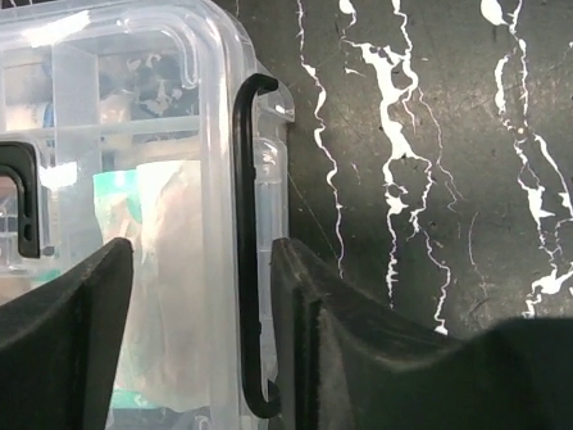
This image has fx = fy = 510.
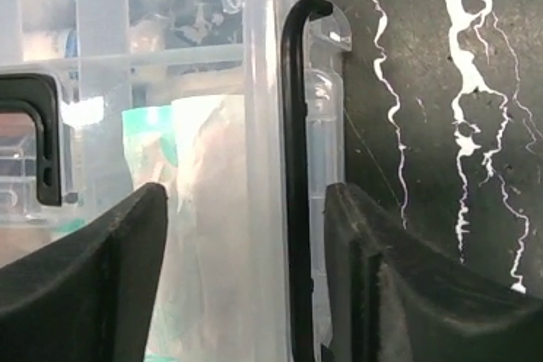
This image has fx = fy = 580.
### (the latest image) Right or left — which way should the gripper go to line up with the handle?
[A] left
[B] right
A

